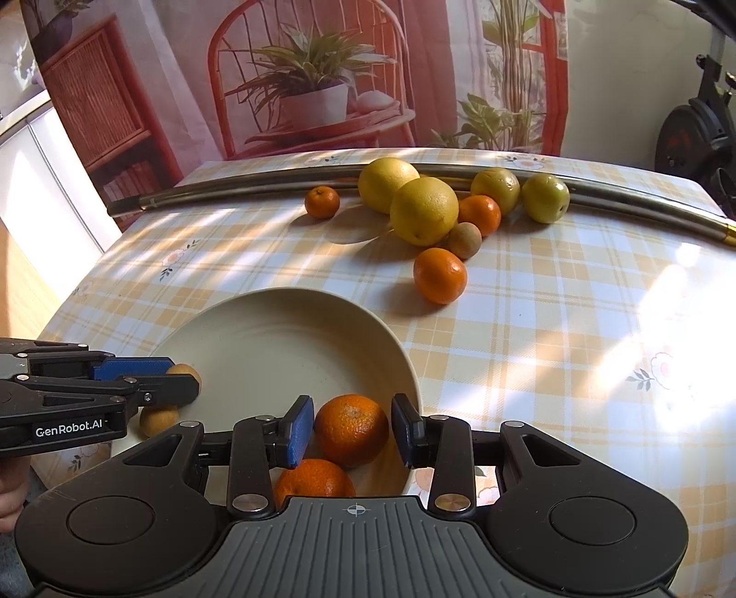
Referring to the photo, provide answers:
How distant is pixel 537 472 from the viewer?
0.061 meters

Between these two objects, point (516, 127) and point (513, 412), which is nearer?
point (513, 412)

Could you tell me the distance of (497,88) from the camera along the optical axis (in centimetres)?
63.9

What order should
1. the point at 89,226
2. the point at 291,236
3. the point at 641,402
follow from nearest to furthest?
the point at 641,402 → the point at 291,236 → the point at 89,226

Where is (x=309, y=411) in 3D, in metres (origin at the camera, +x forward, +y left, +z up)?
(0.130, 0.016, -0.035)

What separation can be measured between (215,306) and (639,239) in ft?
1.238

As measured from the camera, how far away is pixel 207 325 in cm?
23.5

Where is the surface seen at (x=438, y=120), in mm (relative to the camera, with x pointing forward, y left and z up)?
(692, -202, 471)

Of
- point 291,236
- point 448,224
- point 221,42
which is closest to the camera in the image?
point 448,224

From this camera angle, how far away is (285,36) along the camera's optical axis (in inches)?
18.67

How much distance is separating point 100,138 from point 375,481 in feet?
2.507

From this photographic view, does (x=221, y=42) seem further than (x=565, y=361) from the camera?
Yes

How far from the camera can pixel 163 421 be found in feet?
0.605

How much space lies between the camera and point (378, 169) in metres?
0.286

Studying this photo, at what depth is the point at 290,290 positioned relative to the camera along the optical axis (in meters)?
0.230

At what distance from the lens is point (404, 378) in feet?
0.576

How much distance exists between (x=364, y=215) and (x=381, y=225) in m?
0.027

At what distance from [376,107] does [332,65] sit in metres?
0.136

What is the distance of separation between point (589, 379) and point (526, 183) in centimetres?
18.1

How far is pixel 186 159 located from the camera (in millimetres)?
598

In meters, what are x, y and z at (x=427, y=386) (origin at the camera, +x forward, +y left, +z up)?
(0.196, -0.044, -0.038)

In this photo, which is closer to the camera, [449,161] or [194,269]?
[194,269]

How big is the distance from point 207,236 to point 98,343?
0.176 metres
